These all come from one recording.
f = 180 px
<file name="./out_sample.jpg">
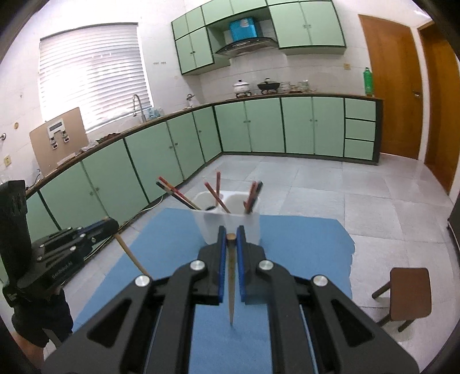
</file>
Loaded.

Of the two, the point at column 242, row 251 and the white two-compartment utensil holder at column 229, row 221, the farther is the white two-compartment utensil holder at column 229, row 221.
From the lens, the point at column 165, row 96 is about 2.12 meters away.
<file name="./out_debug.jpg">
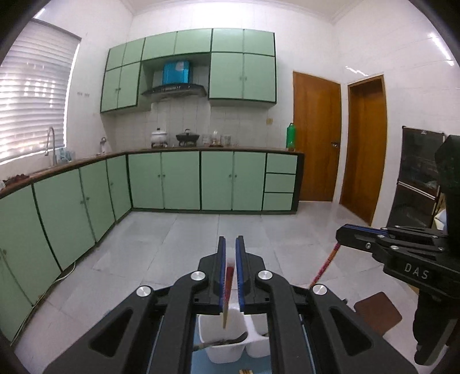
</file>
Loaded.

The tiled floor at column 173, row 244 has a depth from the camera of 1.45 meters.
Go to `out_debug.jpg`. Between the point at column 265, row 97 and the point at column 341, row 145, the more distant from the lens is the point at column 341, row 145.
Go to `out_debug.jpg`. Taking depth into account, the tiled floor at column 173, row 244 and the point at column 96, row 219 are 0.78 meters apart.
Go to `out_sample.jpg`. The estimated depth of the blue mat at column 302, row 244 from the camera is 0.38 meters.
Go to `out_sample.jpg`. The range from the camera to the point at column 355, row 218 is 1.02 meters.
